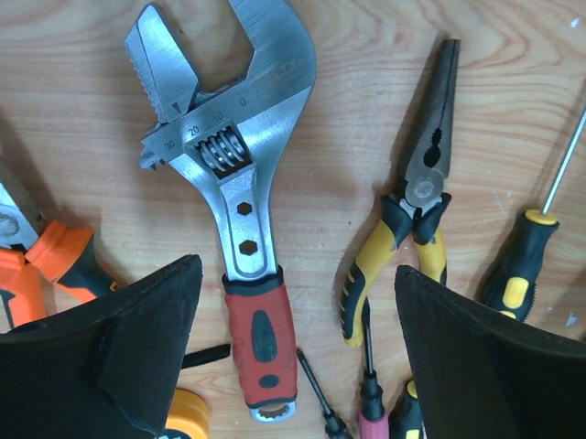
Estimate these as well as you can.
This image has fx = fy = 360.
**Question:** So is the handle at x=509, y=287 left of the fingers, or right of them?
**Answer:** right

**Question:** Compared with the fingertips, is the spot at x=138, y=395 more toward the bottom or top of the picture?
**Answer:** bottom

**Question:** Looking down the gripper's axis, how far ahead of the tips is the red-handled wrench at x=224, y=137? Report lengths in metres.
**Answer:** ~0.03 m

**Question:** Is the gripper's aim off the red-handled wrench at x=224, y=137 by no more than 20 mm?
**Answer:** no

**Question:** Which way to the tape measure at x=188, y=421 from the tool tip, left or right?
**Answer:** left

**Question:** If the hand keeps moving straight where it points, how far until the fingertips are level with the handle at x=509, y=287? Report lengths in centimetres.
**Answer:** ~2 cm

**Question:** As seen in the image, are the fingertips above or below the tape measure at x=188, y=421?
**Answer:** above

